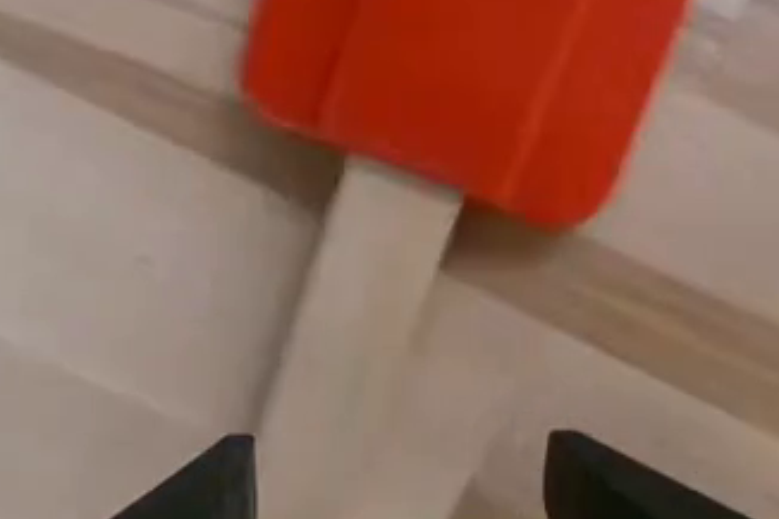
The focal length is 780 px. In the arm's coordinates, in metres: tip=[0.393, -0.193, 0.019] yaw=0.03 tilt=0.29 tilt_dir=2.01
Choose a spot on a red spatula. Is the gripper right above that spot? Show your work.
Red spatula: at (433, 29)
Where the gripper would land: (419, 418)
Error right in the image: about 0.002 m
Error up in the image: about 0.062 m
Image right, in the arm's axes = (cos(yaw), sin(yaw)) = (cos(0.03), sin(0.03)) = (1.000, 0.030)
Image up, in the arm's axes = (-sin(yaw), cos(yaw)) = (-0.030, 1.000)
Move = error right * image right + error up * image up = 0.002 * (1.000, 0.030) + 0.062 * (-0.030, 1.000) = (0.000, 0.062) m
Goal = tip + move = (0.393, -0.193) + (0.000, 0.062) = (0.393, -0.131) m
Length of the move = sqrt(0.000^2 + 0.062^2) = 0.062 m
Lined up (within 0.02 m)? 0.062 >= 0.02, so no
